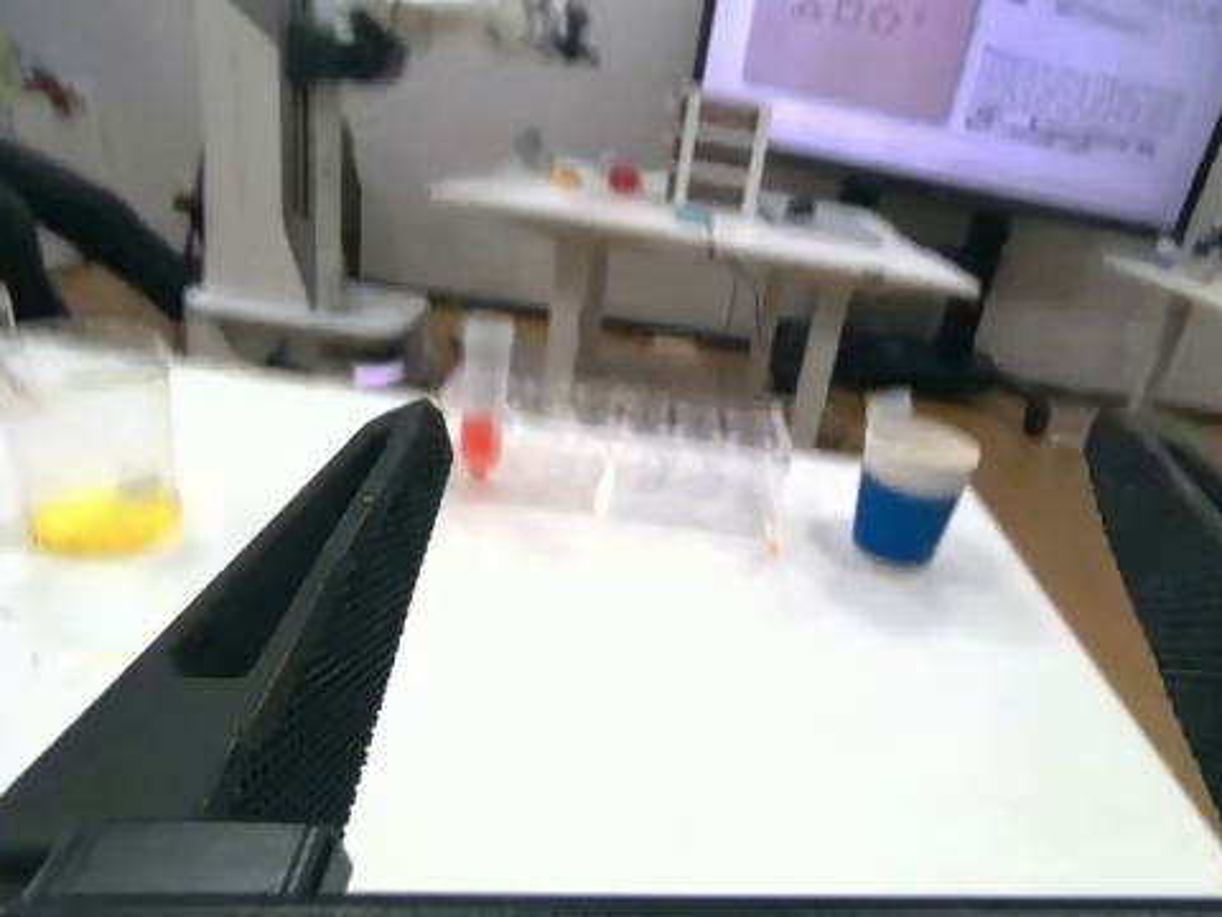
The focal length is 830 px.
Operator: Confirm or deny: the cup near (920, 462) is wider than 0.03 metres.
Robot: yes
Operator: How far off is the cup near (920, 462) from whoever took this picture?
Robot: 53.6 centimetres
